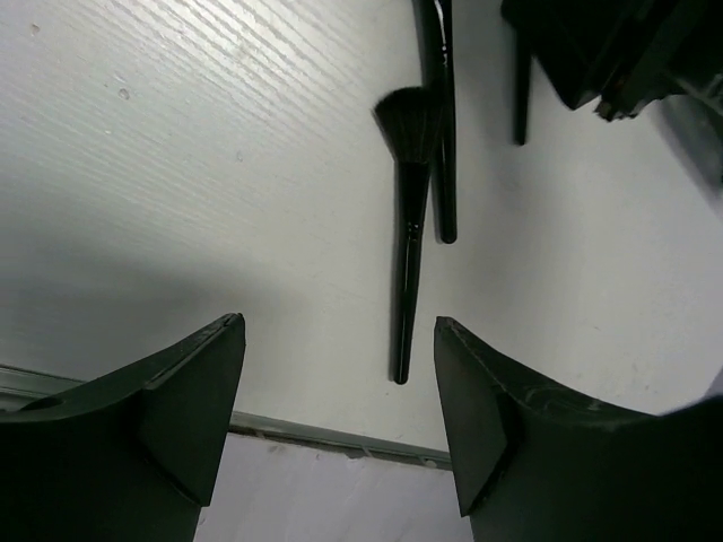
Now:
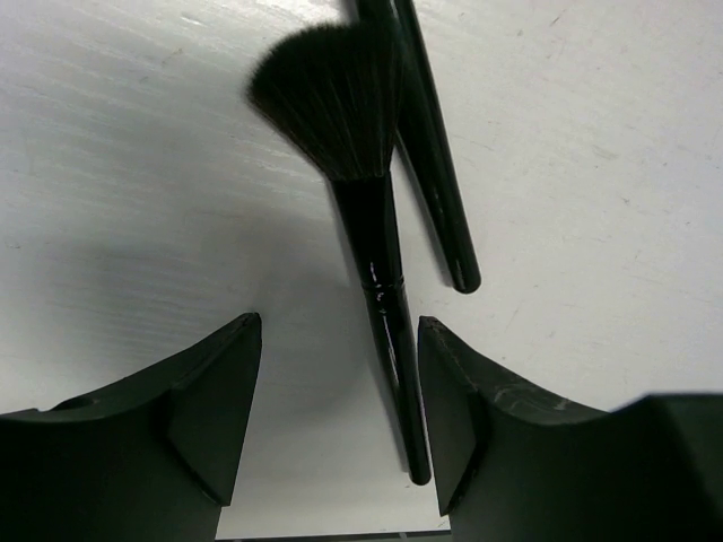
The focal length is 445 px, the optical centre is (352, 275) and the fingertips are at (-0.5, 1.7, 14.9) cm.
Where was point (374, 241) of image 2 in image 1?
[414, 198]
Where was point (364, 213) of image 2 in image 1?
[414, 182]
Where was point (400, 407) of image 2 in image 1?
[400, 309]
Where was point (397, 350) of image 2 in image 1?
[410, 265]
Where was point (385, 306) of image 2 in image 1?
[411, 236]
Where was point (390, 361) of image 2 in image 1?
[405, 272]
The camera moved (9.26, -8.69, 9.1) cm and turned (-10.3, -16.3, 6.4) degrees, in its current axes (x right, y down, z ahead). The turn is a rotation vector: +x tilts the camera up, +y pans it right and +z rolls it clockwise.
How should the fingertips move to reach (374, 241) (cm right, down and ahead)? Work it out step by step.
Match in image 1: (414, 198)
Lens distortion: small
Corrected for the turn = (414, 198) rotated by (10.3, 16.3, -6.4) degrees = (544, 86)
Parallax in x = 544 - 374 = 170 px
Pixels from centre = 544 - 352 = 192 px
Depth = (focal length * move right - pixels from centre * move ahead) / parallax = (445 * 9.26 - 192 * 9.1) / 170 = (4120.7 - 1747.2) / 170 = 2373.5 / 170 = 14.0 cm
Right of the camera = (x - centre x) * depth / focal length = (374 - 352) * 14.0 / 445 = 0.7 cm
Down from the camera = (y - centre y) * depth / focal length = (241 - 275) * 14.0 / 445 = -1.1 cm
From the fingertips = (right, down, depth) - fingertips = (0.7, -1.1, 14.0) - (-0.5, 1.7, 14.9) = (1.2, -2.8, -0.9) cm
Between the fingers? no
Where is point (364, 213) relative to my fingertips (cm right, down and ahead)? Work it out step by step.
Match in image 1: (414, 182)
Lens distortion: small
Corrected for the turn = (414, 182) rotated by (10.3, 16.3, -6.4) degrees = (543, 66)
Parallax in x = 543 - 364 = 179 px
Pixels from centre = 543 - 352 = 191 px
Depth = (focal length * move right - pixels from centre * move ahead) / parallax = (445 * 9.26 - 191 * 9.1) / 179 = (4120.7 - 1738.1) / 179 = 2382.6 / 179 = 13.3 cm
Right of the camera = (x - centre x) * depth / focal length = (364 - 352) * 13.3 / 445 = 0.4 cm
Down from the camera = (y - centre y) * depth / focal length = (213 - 275) * 13.3 / 445 = -1.9 cm
From the fingertips = (right, down, depth) - fingertips = (0.4, -1.9, 13.3) - (-0.5, 1.7, 14.9) = (0.9, -3.6, -1.6) cm
Between the fingers? no
